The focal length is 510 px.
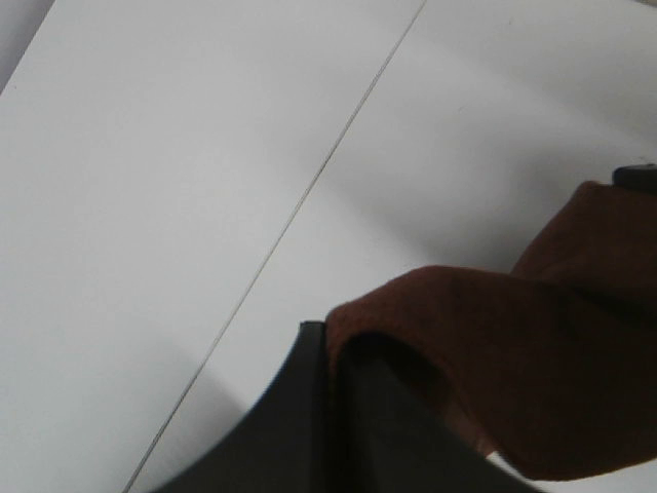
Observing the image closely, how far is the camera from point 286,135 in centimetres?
51.9

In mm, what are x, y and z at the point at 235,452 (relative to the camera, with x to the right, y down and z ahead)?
(-12, 30, 68)

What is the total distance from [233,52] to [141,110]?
14.3 cm

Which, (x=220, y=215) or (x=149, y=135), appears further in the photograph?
(x=149, y=135)

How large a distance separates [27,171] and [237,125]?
1.164ft

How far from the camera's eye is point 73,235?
635 mm

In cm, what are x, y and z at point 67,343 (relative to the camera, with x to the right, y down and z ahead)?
(-30.4, 14.0, 59.9)

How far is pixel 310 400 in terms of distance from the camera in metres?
0.08

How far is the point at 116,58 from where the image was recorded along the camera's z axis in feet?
2.20

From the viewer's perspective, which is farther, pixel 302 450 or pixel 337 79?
pixel 337 79

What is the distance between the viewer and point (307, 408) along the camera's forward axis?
0.08 meters

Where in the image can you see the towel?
[503,381]

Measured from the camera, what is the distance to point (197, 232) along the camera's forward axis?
545mm

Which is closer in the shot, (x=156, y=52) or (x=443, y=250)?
(x=443, y=250)

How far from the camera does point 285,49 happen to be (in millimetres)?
544

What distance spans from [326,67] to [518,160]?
216 mm

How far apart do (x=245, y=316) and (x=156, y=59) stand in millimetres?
353

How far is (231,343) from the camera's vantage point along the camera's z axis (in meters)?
0.50
